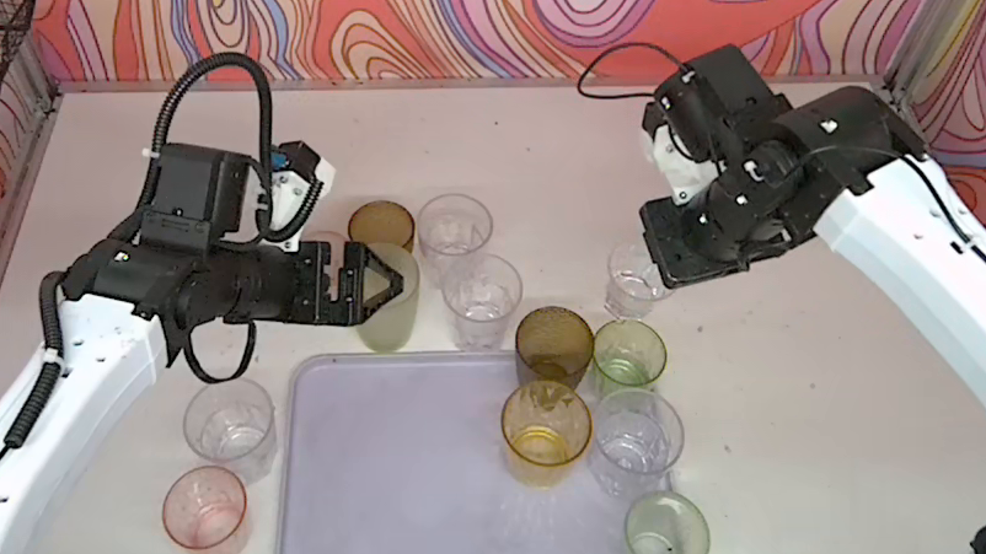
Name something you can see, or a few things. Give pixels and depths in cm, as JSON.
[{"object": "yellow smooth cup", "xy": [545, 426], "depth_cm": 91.6}, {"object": "pale green textured cup", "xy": [666, 533], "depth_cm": 84.7}, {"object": "pink cup", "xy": [205, 510], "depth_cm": 86.0}, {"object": "lavender plastic tray", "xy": [402, 503], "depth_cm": 87.0}]
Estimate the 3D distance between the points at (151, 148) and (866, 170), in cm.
46.1
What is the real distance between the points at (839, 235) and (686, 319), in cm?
49.8
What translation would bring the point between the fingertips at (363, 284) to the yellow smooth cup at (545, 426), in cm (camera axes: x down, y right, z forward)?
15.9, 17.6, 11.2
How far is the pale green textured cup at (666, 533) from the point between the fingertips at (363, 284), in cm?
37.3
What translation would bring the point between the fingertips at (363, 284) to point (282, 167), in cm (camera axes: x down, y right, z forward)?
-10.4, -6.1, -6.8
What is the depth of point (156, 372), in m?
0.558
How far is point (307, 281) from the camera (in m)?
0.704
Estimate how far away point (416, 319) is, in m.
0.976
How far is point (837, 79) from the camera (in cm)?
127.1
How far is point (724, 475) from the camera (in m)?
0.910
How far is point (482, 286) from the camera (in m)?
0.990
